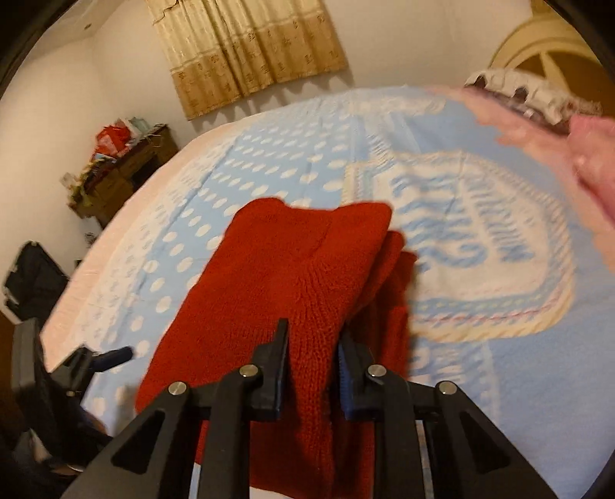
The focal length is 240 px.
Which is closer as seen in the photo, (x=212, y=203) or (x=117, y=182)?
(x=212, y=203)

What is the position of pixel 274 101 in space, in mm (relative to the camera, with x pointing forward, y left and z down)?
(1656, 290, -1390)

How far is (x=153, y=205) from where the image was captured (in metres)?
0.55

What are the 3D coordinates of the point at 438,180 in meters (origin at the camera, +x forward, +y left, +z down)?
(0.282, -0.184, -0.119)

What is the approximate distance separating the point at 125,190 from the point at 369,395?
2.10 metres

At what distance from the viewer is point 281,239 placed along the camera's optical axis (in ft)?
0.69

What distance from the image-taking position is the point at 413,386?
0.226ft

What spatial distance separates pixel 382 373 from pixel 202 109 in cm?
235.4

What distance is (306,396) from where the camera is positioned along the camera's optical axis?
84 millimetres

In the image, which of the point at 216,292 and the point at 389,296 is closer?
the point at 389,296

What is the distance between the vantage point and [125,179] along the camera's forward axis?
4.566 feet

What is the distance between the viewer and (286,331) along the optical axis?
9.7cm

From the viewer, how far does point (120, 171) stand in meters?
1.34

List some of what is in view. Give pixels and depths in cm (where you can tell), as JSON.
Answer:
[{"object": "red garment", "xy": [291, 268]}, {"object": "cluttered wooden cabinet", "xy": [123, 169], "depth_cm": 136.1}, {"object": "dark bag", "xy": [30, 280]}]

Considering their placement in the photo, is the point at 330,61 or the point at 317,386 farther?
the point at 330,61

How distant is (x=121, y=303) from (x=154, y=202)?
0.40 metres

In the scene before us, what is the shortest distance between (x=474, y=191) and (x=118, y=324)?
54.7cm

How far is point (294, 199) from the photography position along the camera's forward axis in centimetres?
33.6
